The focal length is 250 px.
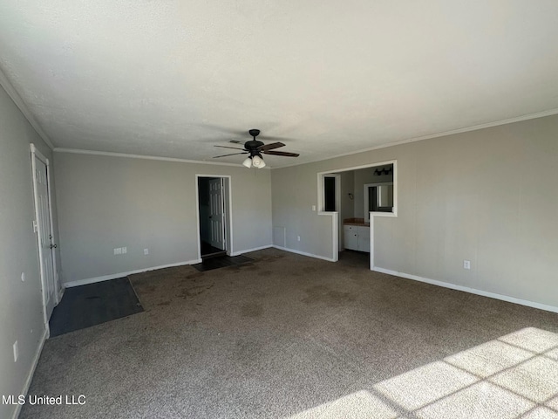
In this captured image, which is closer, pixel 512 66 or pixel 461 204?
pixel 512 66

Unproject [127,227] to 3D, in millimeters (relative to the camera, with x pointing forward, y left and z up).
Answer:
(4898, 3020, -357)

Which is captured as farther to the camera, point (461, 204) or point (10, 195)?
point (461, 204)

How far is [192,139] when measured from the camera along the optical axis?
12.5 feet

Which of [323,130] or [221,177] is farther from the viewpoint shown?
[221,177]

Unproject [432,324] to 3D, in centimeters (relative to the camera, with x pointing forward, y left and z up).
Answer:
(282, -176, -132)

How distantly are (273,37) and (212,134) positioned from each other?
228 cm

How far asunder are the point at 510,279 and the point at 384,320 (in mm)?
1939

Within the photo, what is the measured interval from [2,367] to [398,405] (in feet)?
8.66

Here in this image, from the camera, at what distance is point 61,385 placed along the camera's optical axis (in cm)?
200

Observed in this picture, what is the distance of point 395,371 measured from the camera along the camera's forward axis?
2.08 meters

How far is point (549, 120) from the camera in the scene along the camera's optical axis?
2961 millimetres

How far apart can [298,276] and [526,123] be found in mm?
3955

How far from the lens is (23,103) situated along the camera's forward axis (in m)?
2.35

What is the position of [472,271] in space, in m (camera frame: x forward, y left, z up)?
(3.65, -2.87, -0.91)

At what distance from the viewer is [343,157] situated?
17.3 ft

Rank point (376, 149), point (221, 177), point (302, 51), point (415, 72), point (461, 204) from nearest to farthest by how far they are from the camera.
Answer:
point (302, 51), point (415, 72), point (461, 204), point (376, 149), point (221, 177)

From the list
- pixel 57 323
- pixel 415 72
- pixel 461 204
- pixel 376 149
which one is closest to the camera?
pixel 415 72

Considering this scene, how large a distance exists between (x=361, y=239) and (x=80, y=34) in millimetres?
6156

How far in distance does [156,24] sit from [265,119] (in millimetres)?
1677

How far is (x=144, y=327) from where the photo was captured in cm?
288

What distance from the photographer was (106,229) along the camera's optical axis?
15.3ft

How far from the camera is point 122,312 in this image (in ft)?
10.8
